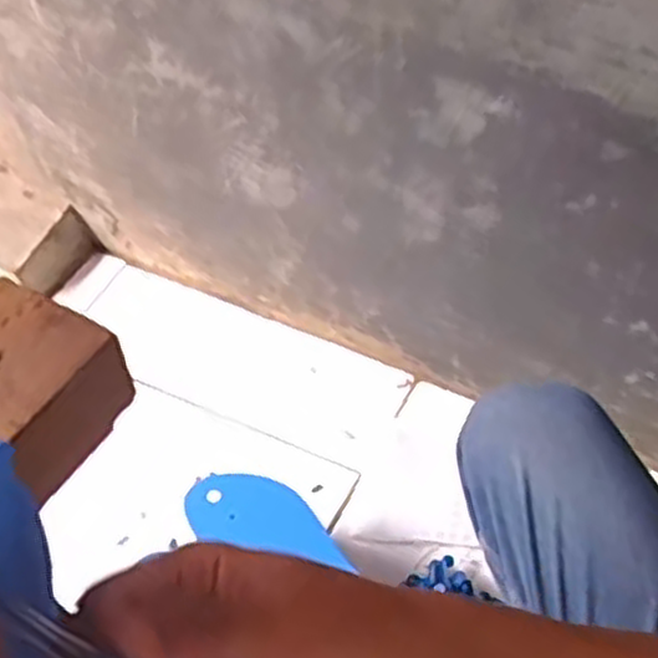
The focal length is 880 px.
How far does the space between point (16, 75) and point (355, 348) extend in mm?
430

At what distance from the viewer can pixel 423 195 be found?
790mm

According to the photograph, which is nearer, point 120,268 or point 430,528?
point 430,528

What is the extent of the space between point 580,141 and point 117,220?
606 mm

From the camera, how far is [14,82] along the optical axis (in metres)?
0.993

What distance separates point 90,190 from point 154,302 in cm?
13.8

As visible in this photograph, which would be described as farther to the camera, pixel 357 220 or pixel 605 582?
pixel 357 220

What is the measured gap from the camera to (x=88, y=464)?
95.8cm

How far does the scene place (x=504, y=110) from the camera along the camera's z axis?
26.58 inches

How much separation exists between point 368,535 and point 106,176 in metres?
0.483

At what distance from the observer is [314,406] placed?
3.197 ft

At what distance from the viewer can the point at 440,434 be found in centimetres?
91.0

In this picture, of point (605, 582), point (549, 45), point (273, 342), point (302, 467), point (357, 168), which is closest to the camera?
point (605, 582)

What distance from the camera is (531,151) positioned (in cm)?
68.9

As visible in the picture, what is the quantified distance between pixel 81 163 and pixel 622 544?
746mm

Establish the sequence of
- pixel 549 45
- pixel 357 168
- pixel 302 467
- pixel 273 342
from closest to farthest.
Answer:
pixel 549 45 → pixel 357 168 → pixel 302 467 → pixel 273 342

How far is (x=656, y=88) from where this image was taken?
0.597 meters

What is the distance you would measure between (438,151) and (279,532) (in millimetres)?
350

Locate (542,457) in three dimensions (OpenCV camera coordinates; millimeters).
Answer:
(134, 80, 531)

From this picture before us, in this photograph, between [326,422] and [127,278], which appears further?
[127,278]

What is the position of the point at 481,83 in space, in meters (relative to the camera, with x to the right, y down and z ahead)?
(0.115, -0.177, 0.668)

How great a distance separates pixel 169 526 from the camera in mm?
904

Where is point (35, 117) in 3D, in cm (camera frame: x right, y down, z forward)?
(-29.6, -21.2, 101.7)
